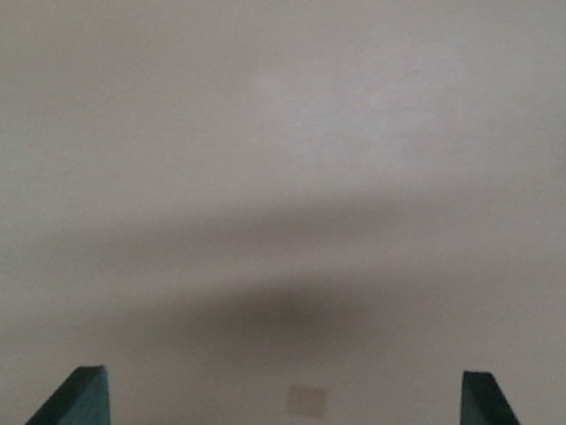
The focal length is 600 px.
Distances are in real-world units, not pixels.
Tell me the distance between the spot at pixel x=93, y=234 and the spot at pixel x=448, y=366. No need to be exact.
293 mm
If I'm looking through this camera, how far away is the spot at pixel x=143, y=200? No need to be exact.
473 mm
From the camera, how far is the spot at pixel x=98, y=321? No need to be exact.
486 mm
